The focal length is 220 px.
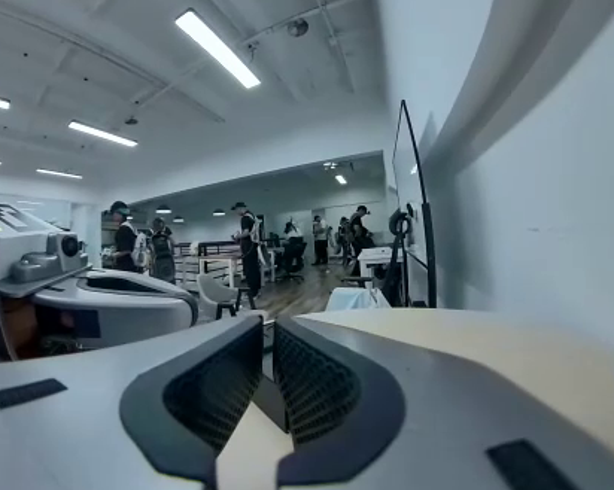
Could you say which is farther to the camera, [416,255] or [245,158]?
[245,158]

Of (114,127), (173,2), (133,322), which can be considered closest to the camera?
(133,322)

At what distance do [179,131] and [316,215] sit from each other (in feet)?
10.92

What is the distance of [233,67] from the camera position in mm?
1718

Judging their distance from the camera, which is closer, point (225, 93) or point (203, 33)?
point (203, 33)

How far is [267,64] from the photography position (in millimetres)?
2232

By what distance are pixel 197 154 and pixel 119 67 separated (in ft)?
6.82

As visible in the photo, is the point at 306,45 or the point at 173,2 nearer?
the point at 173,2

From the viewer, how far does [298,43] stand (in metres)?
1.92

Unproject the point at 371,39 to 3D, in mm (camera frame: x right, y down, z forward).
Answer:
(806, -2163, 1808)

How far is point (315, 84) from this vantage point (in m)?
2.73

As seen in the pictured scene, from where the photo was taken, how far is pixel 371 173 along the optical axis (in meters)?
4.24

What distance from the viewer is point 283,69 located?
229.2 centimetres

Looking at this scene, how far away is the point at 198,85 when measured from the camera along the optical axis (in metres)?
2.48

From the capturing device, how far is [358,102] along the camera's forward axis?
2.86 m

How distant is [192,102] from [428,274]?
3.69 metres

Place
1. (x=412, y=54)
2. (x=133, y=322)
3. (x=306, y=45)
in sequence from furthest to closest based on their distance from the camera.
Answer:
(x=306, y=45), (x=412, y=54), (x=133, y=322)

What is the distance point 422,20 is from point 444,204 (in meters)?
1.27

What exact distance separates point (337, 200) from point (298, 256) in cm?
141.7

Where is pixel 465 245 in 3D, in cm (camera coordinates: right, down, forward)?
(97.5, 3.1, 128.2)

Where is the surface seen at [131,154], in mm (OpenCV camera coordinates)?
(-4150, -2051, 4036)

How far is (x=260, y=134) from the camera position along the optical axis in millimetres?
3295

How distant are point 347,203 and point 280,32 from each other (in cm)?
325.3
